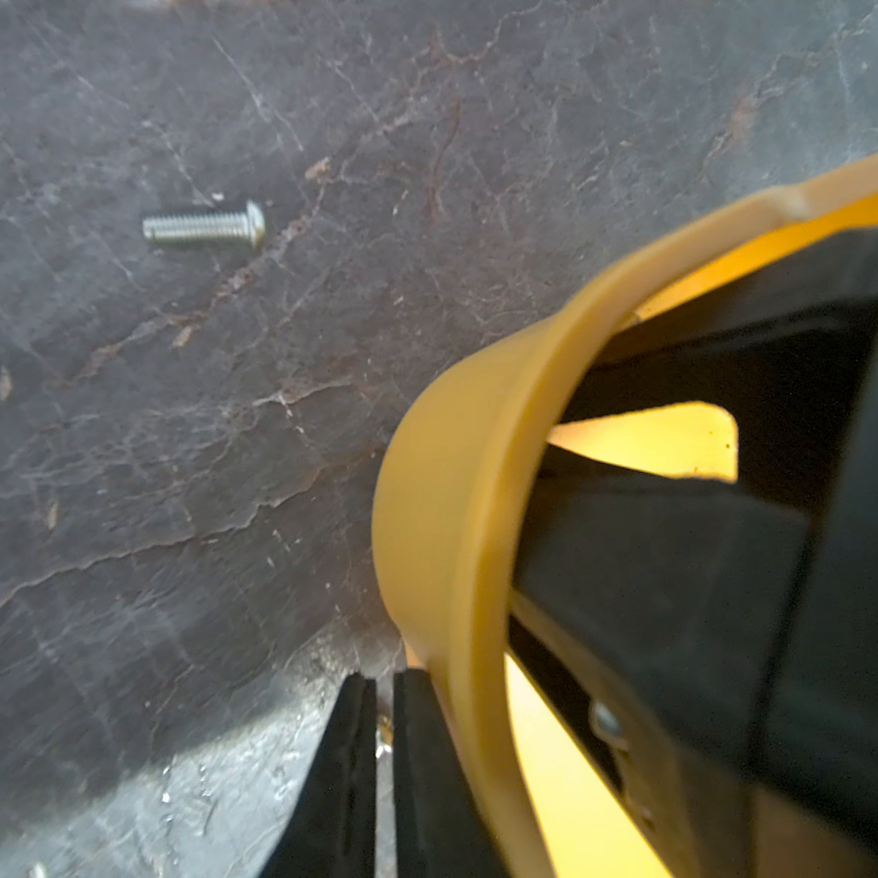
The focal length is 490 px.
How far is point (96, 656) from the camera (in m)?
0.10
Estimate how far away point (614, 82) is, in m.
0.15
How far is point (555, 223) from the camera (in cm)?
13.9
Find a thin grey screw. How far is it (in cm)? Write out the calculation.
Pixel: (178, 227)
Opposite edges: (144, 219), (265, 225)
Size in pixels = √((265 - 144)² + (225 - 219)²) = 121 px
Actual size ≈ 2.5 cm
Depth = focal length · actual size / size in pixels = 490 · 2.5 / 121 = 10.1 cm
